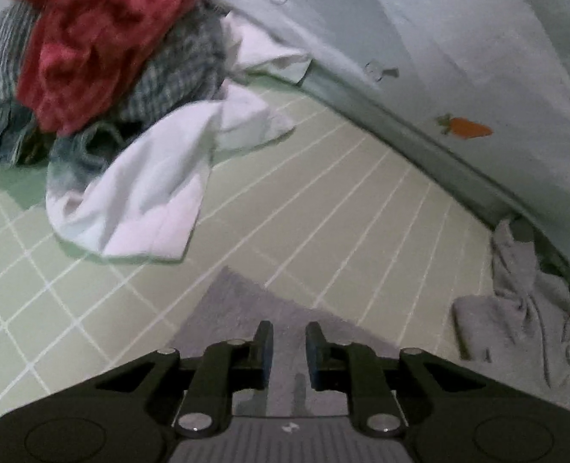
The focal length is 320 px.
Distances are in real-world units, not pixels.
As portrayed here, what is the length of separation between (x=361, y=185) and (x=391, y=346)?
194mm

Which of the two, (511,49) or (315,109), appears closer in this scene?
(511,49)

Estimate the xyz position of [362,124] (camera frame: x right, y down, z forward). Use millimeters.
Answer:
(120, -167, 460)

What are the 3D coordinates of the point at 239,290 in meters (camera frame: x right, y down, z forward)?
(-0.033, 0.043, 0.226)

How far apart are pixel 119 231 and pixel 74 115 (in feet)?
0.306

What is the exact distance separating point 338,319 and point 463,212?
0.299 m

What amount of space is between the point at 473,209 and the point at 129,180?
0.454 metres

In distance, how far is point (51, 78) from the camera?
146 mm

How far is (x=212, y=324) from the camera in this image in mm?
203

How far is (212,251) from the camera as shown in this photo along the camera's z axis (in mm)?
240

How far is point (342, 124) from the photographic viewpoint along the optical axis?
17.51 inches

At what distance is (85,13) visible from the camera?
0.462 ft

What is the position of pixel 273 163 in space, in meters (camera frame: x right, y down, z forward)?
(-0.012, -0.072, 0.333)

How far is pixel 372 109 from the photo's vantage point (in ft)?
1.429

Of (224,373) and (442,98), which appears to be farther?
(442,98)

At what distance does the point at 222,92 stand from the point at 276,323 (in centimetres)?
27.5

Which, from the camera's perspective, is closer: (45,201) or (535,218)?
(45,201)

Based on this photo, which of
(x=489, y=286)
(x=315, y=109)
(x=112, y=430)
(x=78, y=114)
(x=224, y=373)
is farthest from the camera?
(x=315, y=109)

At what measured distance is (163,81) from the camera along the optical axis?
0.248 m

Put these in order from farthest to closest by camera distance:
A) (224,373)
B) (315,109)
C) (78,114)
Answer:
(315,109) → (78,114) → (224,373)

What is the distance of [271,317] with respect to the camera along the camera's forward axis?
22.0 cm

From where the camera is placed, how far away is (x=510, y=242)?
342mm

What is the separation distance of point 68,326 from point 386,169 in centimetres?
39.3
